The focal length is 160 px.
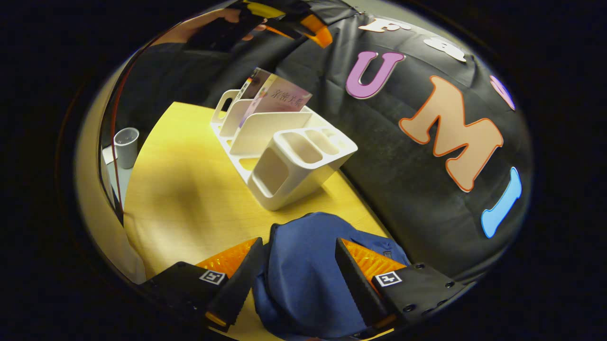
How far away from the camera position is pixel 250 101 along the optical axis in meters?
0.323

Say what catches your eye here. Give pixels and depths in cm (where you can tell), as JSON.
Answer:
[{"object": "yellow wooden table", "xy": [189, 189], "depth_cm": 20.6}, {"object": "bookshelf", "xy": [284, 156], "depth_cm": 22.4}, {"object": "grey cup", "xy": [126, 147]}, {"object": "blue schoolbag", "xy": [308, 284]}, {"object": "books", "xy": [280, 97], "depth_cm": 31.9}]

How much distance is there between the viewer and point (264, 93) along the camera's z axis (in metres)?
0.279

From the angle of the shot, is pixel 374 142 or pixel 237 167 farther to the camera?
pixel 374 142

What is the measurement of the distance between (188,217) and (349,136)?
611 millimetres

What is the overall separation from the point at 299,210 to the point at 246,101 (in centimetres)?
33.0

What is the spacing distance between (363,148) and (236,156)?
45.7cm

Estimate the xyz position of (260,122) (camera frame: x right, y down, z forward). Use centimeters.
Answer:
(-9.6, -13.3, 30.8)

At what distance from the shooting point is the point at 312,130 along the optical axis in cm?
32.9

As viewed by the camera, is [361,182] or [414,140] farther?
[361,182]

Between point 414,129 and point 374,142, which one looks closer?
point 414,129

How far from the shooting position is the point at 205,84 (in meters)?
0.621

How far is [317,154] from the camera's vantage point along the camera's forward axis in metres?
0.272

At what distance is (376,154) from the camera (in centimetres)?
51.6

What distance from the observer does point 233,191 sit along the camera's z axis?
26.4 centimetres

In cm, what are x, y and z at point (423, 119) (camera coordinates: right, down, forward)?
(38.9, -20.9, 34.5)

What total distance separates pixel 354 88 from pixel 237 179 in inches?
24.65

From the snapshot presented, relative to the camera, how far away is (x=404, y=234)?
1.461 feet
